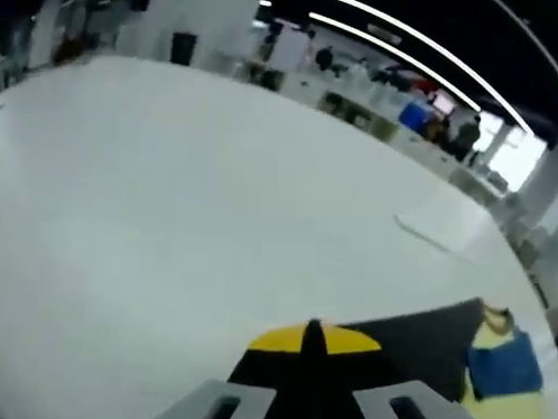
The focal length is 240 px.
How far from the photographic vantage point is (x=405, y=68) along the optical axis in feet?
15.414

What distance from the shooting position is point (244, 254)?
24.3 cm

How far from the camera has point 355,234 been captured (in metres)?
0.332

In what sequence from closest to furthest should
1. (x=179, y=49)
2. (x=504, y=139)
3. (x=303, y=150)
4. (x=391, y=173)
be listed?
1. (x=303, y=150)
2. (x=391, y=173)
3. (x=179, y=49)
4. (x=504, y=139)

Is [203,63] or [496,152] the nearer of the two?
[203,63]

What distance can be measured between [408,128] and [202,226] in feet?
7.833

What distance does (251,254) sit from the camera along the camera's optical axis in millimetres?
247

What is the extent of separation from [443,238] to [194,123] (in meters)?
0.584

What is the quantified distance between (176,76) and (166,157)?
616 mm

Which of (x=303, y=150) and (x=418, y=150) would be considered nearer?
(x=303, y=150)

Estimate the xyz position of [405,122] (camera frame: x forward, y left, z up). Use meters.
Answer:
(2.042, -1.232, 0.902)

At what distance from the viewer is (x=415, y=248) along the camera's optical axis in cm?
36.0

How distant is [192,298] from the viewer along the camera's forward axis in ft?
0.611

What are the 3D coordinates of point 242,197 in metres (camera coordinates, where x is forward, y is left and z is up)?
(0.315, 0.049, 0.016)

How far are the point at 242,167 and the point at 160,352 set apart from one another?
0.290 metres

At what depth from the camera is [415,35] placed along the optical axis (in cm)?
329.4

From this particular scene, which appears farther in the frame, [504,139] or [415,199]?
[504,139]

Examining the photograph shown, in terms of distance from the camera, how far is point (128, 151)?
31.2 centimetres

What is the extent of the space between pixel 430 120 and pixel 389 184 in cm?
203.4

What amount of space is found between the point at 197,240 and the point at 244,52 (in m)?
2.383

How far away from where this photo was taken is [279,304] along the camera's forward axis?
210mm

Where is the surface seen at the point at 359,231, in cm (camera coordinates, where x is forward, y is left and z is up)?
(34.4, -12.0, -3.2)

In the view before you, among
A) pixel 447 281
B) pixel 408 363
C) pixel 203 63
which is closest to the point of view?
pixel 408 363
